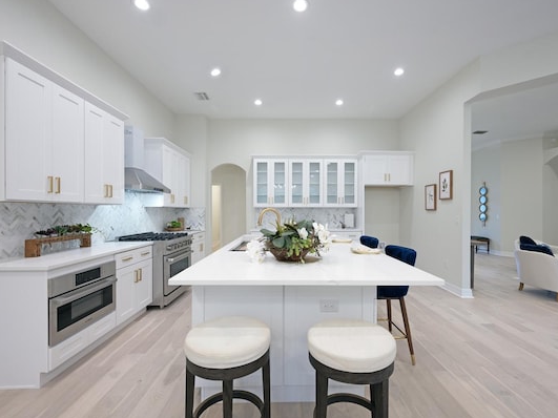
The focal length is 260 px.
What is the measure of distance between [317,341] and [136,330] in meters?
2.52

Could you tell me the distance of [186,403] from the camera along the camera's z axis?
1369mm

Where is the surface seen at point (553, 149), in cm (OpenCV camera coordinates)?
(696, -150, 617)

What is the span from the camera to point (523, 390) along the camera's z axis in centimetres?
177

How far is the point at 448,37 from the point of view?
2.97 meters

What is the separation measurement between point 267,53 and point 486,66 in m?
2.88

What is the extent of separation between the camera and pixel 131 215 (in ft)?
13.6

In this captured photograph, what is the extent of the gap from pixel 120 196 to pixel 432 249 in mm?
4832

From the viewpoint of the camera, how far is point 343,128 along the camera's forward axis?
18.9 feet

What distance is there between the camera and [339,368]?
1181 mm

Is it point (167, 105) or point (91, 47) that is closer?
point (91, 47)

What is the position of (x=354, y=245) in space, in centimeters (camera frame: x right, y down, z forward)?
(86, 41, 289)

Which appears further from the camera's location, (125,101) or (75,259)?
(125,101)

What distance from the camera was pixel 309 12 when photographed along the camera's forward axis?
269cm

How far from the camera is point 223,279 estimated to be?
1443 millimetres

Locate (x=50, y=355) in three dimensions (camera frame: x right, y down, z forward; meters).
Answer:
(-1.66, 1.08, 2.07)

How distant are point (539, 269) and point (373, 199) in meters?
2.99

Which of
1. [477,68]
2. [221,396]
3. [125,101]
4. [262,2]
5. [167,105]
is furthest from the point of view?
[167,105]

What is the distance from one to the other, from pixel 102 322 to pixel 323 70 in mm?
4017

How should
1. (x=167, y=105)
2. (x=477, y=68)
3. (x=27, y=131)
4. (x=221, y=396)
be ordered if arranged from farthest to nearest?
1. (x=167, y=105)
2. (x=477, y=68)
3. (x=27, y=131)
4. (x=221, y=396)

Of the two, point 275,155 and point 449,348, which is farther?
point 275,155

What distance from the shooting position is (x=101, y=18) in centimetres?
296

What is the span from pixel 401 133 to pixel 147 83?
16.3ft
